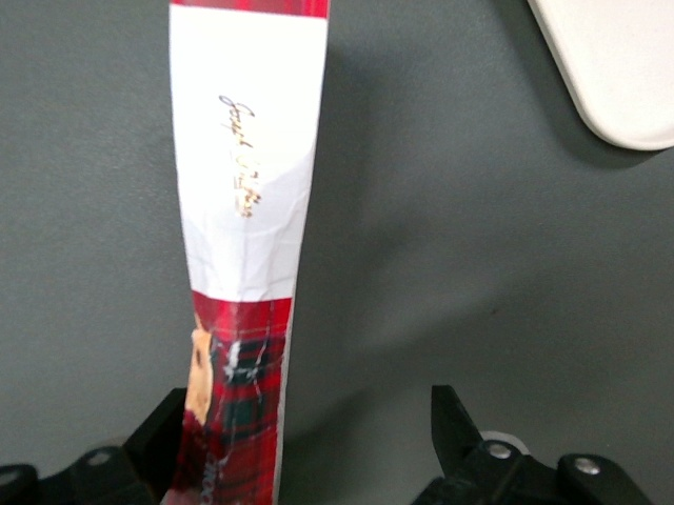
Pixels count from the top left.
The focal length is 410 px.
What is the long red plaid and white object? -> It looks like a long, narrow package with printed sides.
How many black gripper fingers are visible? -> Two
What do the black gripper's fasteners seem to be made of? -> Shiny metal
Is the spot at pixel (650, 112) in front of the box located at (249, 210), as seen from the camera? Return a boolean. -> False
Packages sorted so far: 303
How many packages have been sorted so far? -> So far, 303 packages have been sorted.
